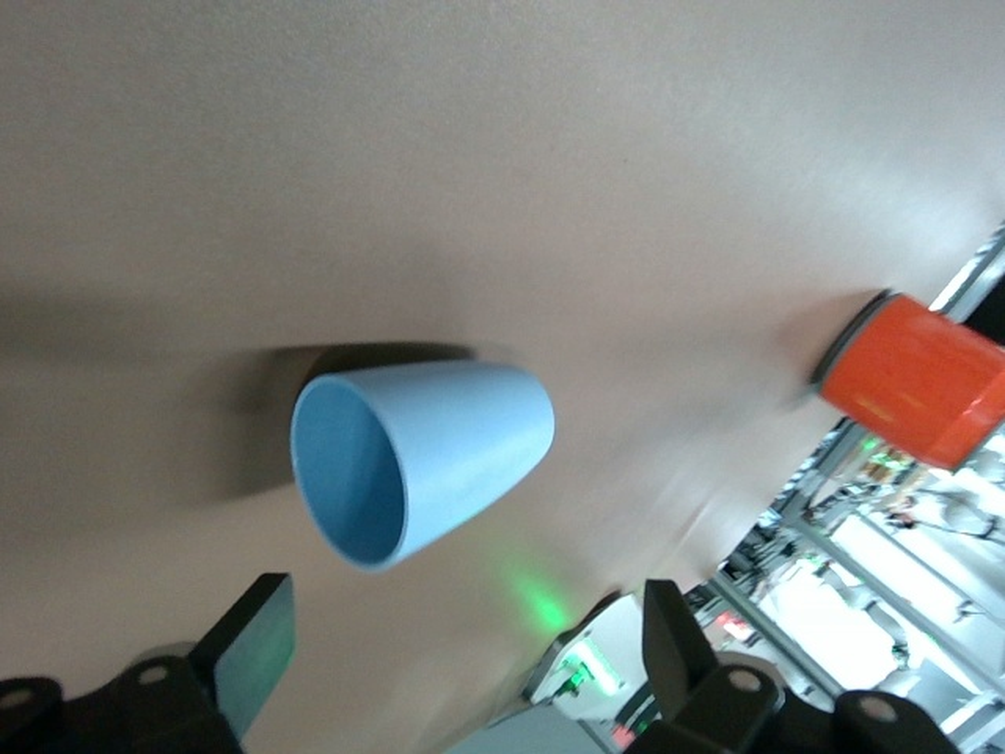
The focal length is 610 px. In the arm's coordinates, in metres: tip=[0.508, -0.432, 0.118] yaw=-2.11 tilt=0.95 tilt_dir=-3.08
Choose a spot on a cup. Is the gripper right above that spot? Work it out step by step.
Cup: pixel (420, 457)
Where the gripper would land: (274, 361)
Gap right in the picture ≈ 0.021 m
Gap up in the picture ≈ -0.008 m
Picture right, in the arm's axes = (cos(yaw), sin(yaw)) = (cos(-2.11), sin(-2.11)) = (-0.513, -0.858)
Picture up, in the arm's axes = (-sin(yaw), cos(yaw)) = (0.858, -0.513)
Move = gap right × picture right + gap up × picture up = 0.021 × (-0.513, -0.858) + (-0.008) × (0.858, -0.513) = (-0.018, -0.014) m
New position = tip + move = (0.508, -0.432) + (-0.018, -0.014) = (0.490, -0.446) m
Distance to move = √((-0.018)² + (-0.014)²) = 0.023 m
Lined up (within 0.02 m)? 0.023 ≥ 0.02, so no
